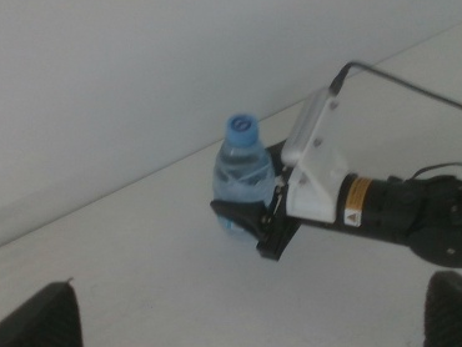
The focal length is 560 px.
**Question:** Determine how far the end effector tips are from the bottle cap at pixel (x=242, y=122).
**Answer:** 43.2 cm

